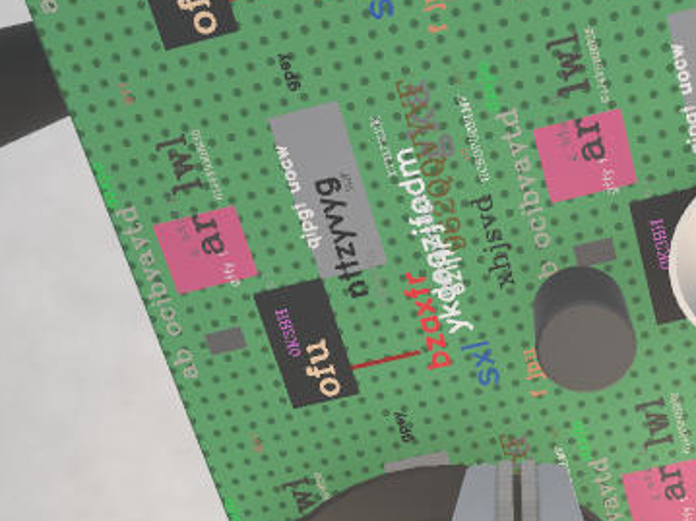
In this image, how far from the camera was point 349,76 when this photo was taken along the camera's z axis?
1.293 ft

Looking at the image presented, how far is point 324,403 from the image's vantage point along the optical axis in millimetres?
449

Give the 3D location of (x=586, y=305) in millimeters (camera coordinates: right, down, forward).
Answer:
(94, 18, 369)

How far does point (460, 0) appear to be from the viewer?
0.38 meters

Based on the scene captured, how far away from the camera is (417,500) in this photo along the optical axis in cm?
44.7

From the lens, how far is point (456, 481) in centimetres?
43.1

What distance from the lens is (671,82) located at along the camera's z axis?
0.37m

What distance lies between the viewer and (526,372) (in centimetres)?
42.8

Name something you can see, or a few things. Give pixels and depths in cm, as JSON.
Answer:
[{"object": "cylinder", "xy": [582, 330], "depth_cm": 37.3}]

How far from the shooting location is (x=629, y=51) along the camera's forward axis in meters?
0.37
